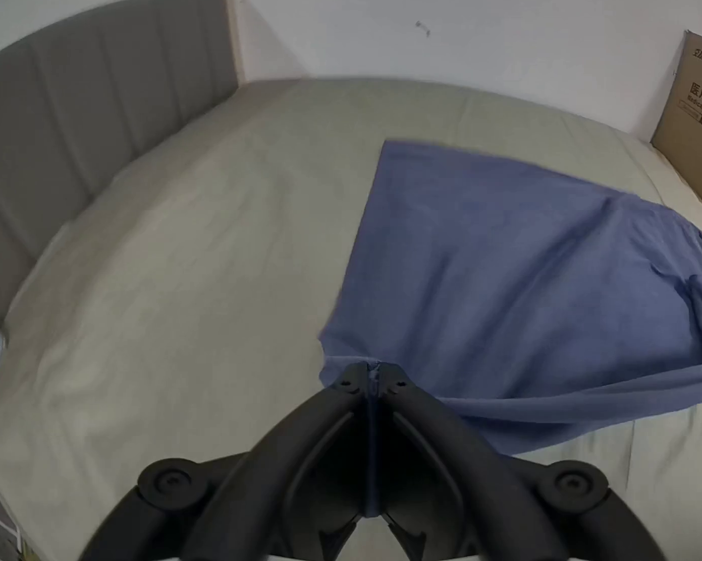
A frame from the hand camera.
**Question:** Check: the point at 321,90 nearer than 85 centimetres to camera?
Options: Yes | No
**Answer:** Yes

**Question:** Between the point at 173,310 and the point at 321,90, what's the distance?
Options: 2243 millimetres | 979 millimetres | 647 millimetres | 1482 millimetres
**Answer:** 647 millimetres

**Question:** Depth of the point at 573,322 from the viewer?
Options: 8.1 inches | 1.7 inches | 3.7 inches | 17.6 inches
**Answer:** 8.1 inches

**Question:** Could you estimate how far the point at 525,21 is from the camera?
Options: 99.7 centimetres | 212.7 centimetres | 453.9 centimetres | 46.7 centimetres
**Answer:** 46.7 centimetres

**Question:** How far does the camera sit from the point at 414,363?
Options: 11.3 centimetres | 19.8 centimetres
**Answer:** 19.8 centimetres

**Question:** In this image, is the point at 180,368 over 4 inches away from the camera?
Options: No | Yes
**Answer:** Yes

